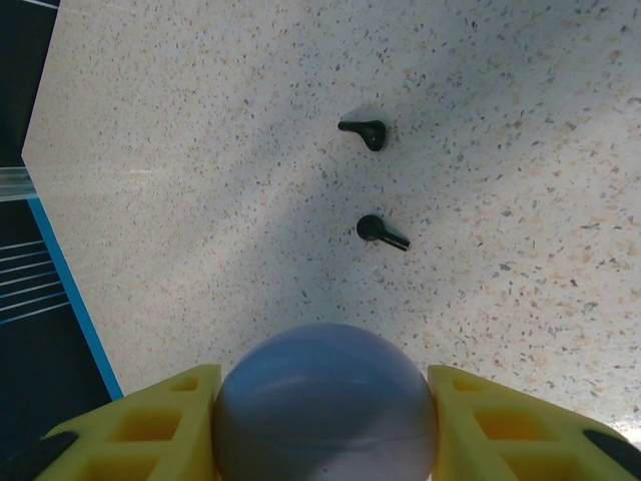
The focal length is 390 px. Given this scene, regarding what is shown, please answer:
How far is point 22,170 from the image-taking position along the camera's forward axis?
0.62m

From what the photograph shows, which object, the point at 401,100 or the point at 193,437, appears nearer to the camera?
the point at 193,437

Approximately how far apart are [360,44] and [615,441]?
0.692ft

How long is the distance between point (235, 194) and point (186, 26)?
135mm

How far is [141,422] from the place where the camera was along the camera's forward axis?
0.215 feet

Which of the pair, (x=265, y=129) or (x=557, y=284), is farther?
(x=265, y=129)

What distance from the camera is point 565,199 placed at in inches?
6.70

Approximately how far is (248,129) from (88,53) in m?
0.25

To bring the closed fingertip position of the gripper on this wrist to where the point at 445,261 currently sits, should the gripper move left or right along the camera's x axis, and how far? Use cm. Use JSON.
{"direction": "right", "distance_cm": 6.5}

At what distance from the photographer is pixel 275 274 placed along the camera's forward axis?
293 millimetres

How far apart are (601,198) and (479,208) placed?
0.05 m

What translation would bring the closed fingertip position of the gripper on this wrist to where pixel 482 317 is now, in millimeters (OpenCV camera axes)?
(82, 3, 110)

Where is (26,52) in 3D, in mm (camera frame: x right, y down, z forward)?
(-346, -225, 455)

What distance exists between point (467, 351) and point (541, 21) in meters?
0.16

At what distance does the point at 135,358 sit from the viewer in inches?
18.78

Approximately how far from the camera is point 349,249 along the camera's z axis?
247 millimetres

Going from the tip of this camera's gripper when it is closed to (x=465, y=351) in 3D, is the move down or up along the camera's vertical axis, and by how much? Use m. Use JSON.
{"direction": "down", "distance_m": 0.024}

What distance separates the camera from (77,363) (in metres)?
0.58

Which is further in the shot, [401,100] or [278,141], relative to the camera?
[278,141]

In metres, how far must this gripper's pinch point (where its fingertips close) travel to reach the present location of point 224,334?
0.28

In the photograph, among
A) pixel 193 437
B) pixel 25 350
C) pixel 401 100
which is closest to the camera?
pixel 193 437

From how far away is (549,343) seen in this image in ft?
0.61

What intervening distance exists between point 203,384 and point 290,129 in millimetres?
205

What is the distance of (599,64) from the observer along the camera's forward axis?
0.506 ft

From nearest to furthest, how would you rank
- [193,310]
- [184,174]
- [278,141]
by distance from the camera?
[278,141] → [184,174] → [193,310]

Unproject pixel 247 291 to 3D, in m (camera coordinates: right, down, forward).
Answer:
(-0.060, 0.038, 0.317)

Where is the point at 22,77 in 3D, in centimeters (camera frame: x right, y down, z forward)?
(-37.0, -20.6, 48.0)
